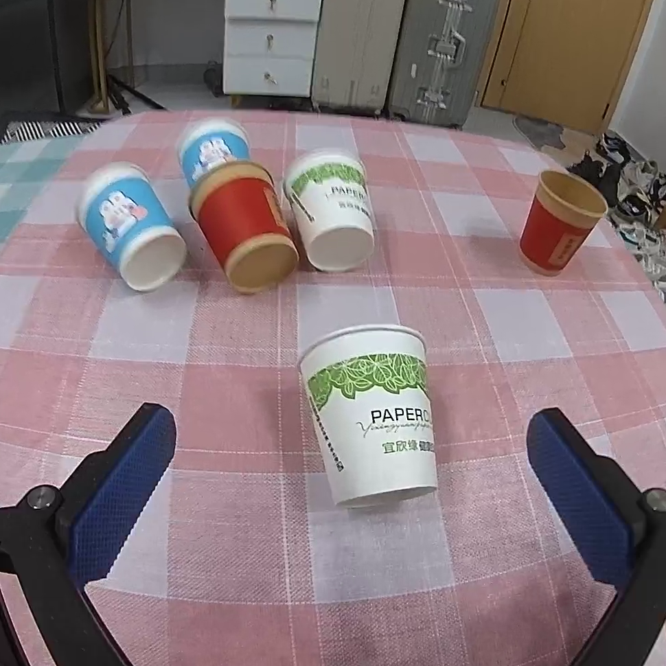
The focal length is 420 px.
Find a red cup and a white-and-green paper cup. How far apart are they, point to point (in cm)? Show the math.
Red cup: at (565, 209), depth ≈ 33.2 cm
White-and-green paper cup: at (362, 376), depth ≈ 20.6 cm
Offset across the image ≈ 21.4 cm
Depth offset = 33.2 - 20.6 = 12.6 cm
Distance = √(offset across the image² + depth offset²) = √(21.4² + 12.6²) = 24.8 cm
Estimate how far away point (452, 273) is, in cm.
37.1
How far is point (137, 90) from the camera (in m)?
1.752
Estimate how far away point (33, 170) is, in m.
0.558
